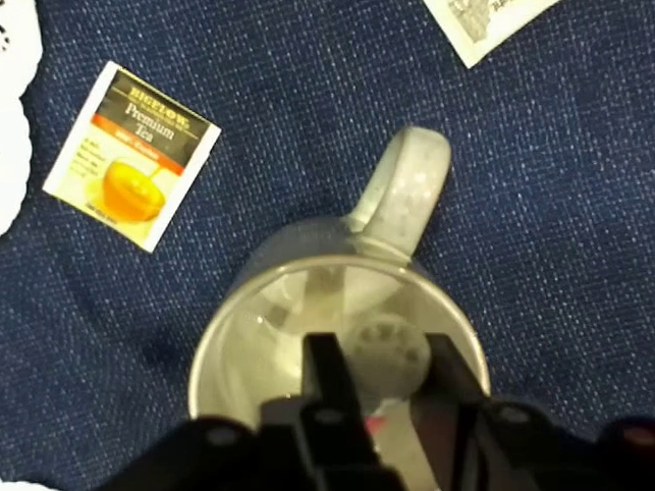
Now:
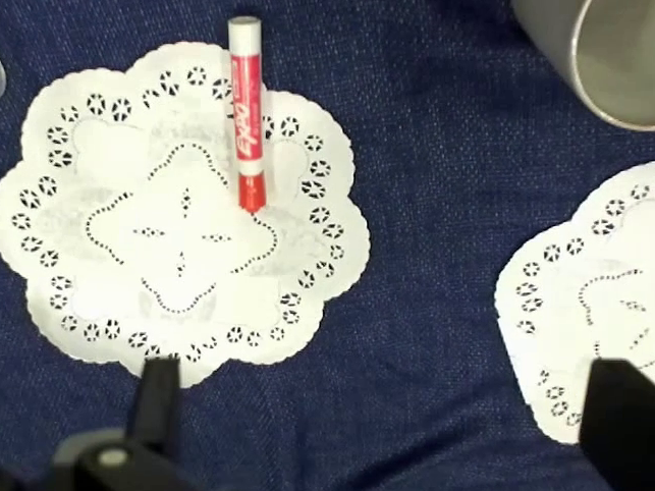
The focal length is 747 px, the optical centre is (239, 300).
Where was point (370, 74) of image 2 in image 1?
[120, 448]
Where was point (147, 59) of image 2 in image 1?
out of view
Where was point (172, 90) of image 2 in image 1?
out of view
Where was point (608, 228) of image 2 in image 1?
out of view
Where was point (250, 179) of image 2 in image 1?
out of view
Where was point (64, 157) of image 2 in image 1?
out of view
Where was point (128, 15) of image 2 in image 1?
out of view
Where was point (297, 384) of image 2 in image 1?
out of view
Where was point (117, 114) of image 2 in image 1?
out of view
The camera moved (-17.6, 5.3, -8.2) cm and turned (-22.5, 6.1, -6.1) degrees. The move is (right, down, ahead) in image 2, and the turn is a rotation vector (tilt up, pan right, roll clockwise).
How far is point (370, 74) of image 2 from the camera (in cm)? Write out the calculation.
Same point in image 1: (120, 448)
Lens distortion: small
With the camera's turn undone = (120, 448) rotated by (22.5, -6.1, 6.1) degrees = (36, 133)
Parallax in x = 36 - 370 = -334 px
Pixels from centre = 36 - 239 = -203 px
Depth = (focal length × move right - pixels from centre × move ahead) / parallax = (747 × (-17.6) - (-203) × (-8.2)) / (-334) = (-13147.2 - 1664.6) / (-334) = -14811.8 / (-334) = 44.3 cm
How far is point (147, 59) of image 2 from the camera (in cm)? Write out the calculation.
Same point in image 1: out of view, so can't triangulate
Depth ≈ 43.8 cm
